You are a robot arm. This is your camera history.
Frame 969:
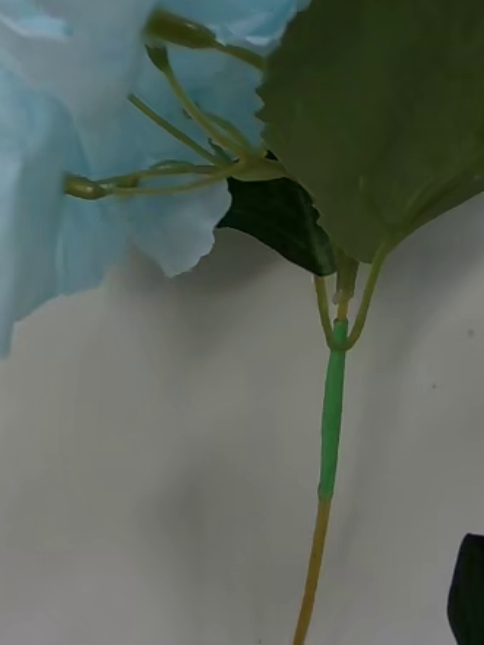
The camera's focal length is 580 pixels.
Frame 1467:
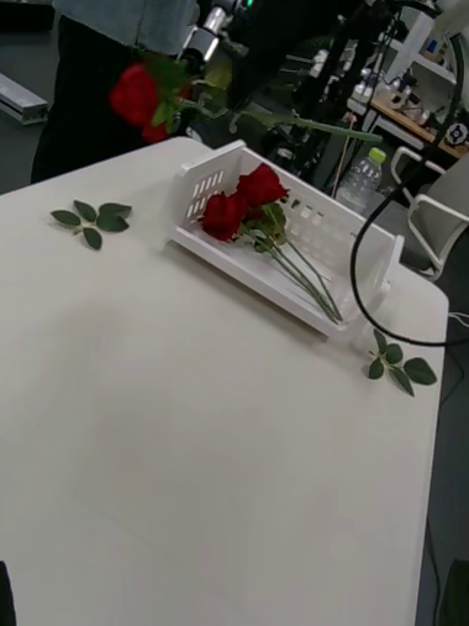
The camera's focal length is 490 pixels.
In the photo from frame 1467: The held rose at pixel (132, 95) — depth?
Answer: 21.9 in
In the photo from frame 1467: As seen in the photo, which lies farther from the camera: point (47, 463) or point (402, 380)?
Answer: point (402, 380)
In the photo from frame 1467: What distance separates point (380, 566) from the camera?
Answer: 19.6 in
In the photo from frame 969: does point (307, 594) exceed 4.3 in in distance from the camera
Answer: yes
